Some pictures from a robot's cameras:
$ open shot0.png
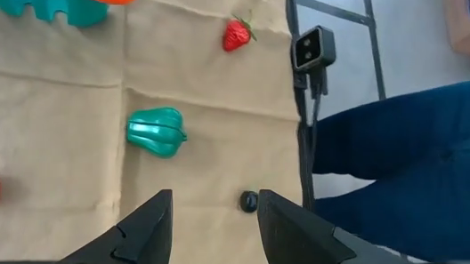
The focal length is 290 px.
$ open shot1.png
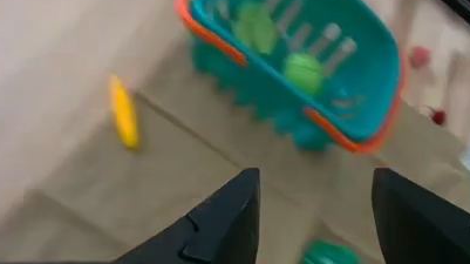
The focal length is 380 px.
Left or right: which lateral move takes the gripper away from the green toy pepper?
left
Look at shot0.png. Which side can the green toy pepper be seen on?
left
